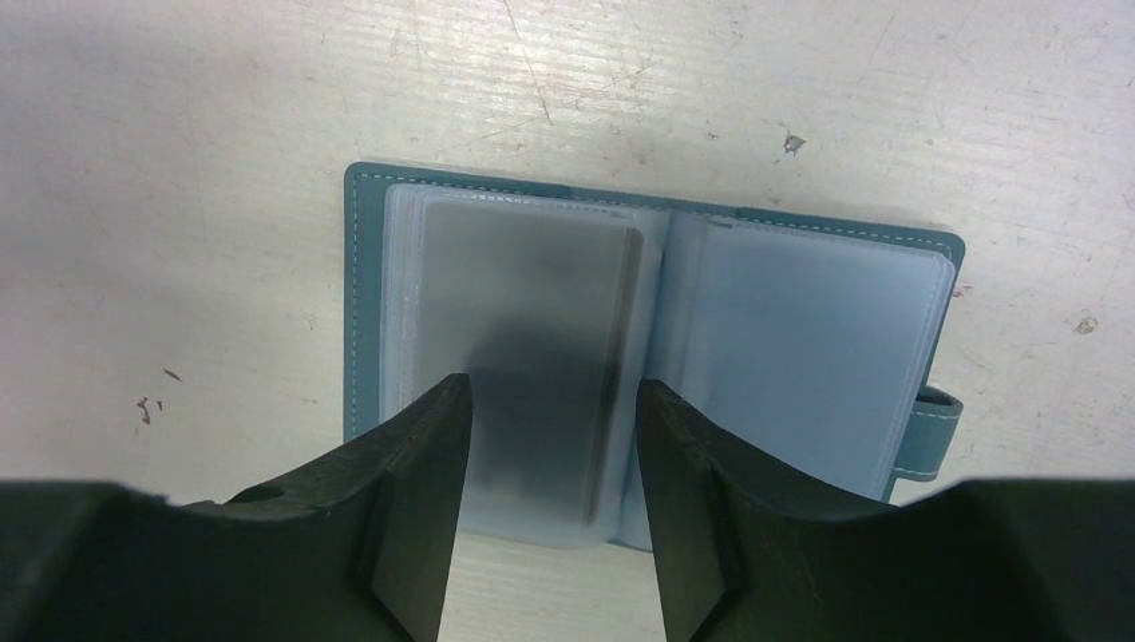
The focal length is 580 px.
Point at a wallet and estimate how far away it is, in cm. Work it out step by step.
Location: (561, 290)
Edge pixels: (344, 340), (960, 413)
Apparent size = sqrt((960 - 344)**2 + (413 - 340)**2) = 620 px
Physical size ~ 16.4 cm
Depth = focal length * physical size / apparent size = 580 * 16.4 / 620 = 15.3 cm
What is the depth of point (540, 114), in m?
0.146
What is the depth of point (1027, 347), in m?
0.156
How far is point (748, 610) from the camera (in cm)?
6.5
